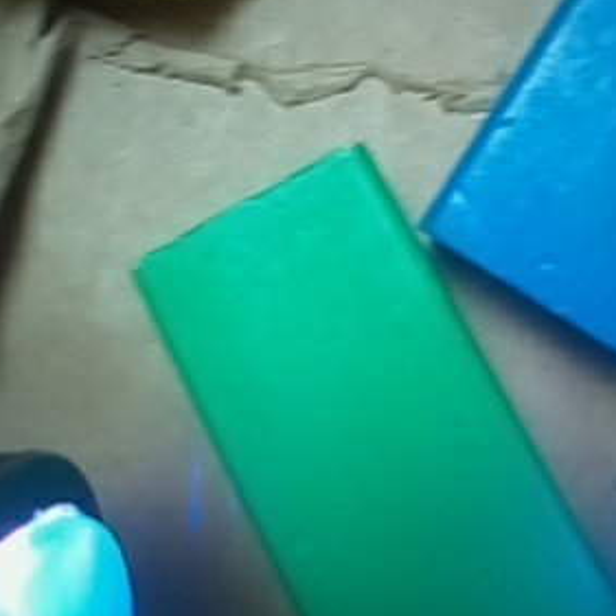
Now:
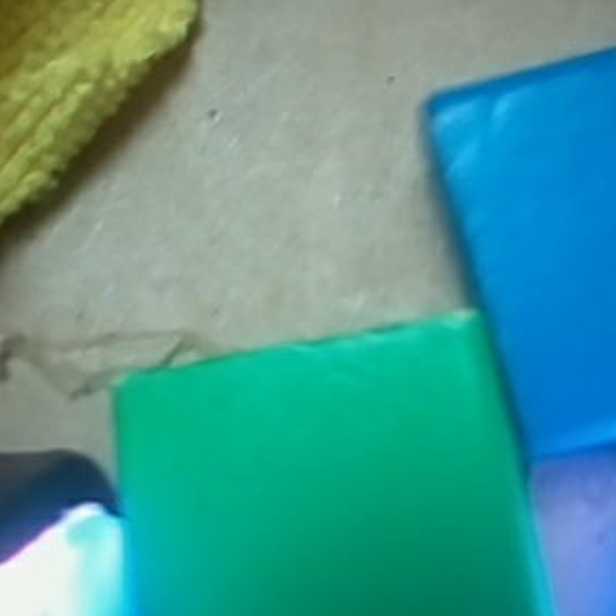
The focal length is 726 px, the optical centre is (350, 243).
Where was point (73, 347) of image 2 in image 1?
[287, 71]
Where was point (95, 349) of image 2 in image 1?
[303, 73]
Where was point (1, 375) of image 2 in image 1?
[235, 90]
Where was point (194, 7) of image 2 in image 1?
out of view
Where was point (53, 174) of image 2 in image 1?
out of view
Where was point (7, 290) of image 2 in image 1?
[235, 32]
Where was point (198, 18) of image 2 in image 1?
out of view
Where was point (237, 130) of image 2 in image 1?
out of view
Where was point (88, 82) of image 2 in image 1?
out of view
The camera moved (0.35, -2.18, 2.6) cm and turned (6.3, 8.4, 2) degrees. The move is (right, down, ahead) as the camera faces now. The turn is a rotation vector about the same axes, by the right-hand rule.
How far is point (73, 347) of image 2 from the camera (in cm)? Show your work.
In image 1: (287, 71)
Lens distortion: small
With the camera's turn undone = (287, 71) rotated by (-6.3, -8.4, -2) degrees = (175, 155)
Shift in y = 155 - 347 = -192 px
Pixels from centre = 155 - 243 = -88 px
Depth = (focal length · move down - pixels from centre · move ahead) / shift = (726 · (-2.18) - (-88) · 2.6) / (-192) = (-1582.68 - (-228.8)) / (-192) = -1353.88 / (-192) = 7.1 cm
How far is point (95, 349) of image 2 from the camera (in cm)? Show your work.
In image 1: (303, 73)
Lens distortion: small
With the camera's turn undone = (303, 73) rotated by (-6.3, -8.4, -2) degrees = (192, 156)
Shift in y = 156 - 349 = -193 px
Pixels from centre = 156 - 243 = -87 px
Depth = (focal length · move down - pixels from centre · move ahead) / shift = (726 · (-2.18) - (-87) · 2.6) / (-193) = (-1582.68 - (-226.2)) / (-193) = -1356.48 / (-193) = 7.0 cm
